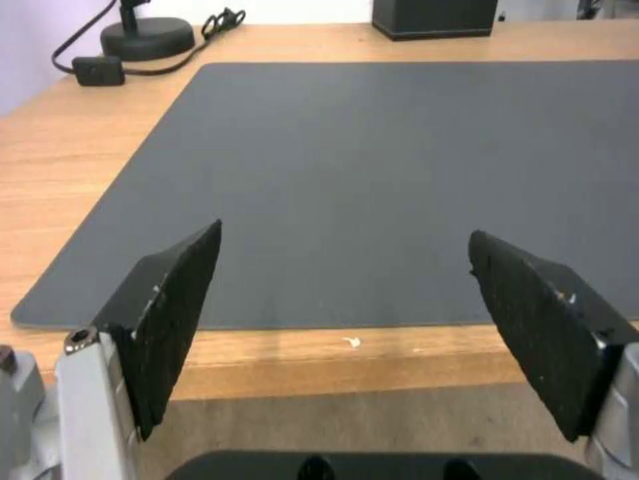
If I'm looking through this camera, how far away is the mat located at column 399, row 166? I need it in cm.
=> 28.0 centimetres
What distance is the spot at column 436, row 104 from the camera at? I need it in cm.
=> 37.3 centimetres
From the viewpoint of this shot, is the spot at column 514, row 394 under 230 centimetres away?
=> Yep
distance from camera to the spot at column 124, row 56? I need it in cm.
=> 50.2 centimetres
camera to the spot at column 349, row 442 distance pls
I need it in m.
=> 0.908 metres
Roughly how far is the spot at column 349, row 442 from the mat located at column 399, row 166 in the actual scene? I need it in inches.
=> 30.9 inches
